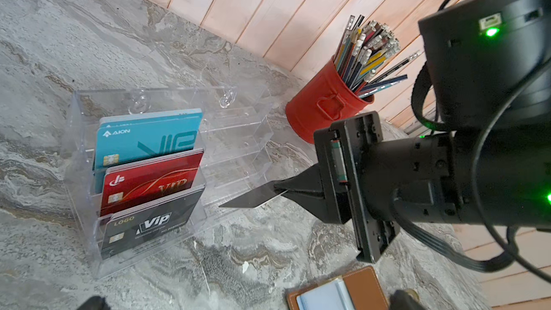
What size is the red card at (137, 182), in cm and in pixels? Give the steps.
Actual span: about 8.1 cm
Edge pixels: (102, 193), (199, 164)
Span in the image = sqrt((199 - 102)^2 + (193 - 164)^2) = 101 px
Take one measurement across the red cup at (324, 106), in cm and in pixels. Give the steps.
Actual span: about 11.3 cm
Edge pixels: (298, 135), (346, 85)
Span in the image = sqrt((346 - 298)^2 + (135 - 85)^2) = 69 px
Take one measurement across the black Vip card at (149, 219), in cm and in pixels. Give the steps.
Actual span: about 8.4 cm
Edge pixels: (103, 239), (198, 200)
Span in the image = sqrt((198 - 103)^2 + (239 - 200)^2) = 103 px
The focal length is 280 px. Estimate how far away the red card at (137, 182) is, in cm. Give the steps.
Depth = focal length * actual span / span in the image = 280 * 8.1 / 101 = 22.5 cm
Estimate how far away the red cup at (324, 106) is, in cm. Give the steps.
Depth = focal length * actual span / span in the image = 280 * 11.3 / 69 = 45.9 cm
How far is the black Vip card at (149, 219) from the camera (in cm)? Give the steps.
Depth = focal length * actual span / span in the image = 280 * 8.4 / 103 = 22.8 cm
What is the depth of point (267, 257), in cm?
33.4
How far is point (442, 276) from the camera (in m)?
0.544
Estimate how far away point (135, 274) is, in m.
0.247
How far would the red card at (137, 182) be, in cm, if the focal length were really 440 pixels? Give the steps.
Depth = focal length * actual span / span in the image = 440 * 8.1 / 101 = 35.3 cm
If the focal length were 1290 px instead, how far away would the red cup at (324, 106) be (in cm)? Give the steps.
Depth = focal length * actual span / span in the image = 1290 * 11.3 / 69 = 211.3 cm
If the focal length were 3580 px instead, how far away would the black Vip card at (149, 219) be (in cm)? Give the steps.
Depth = focal length * actual span / span in the image = 3580 * 8.4 / 103 = 292.0 cm
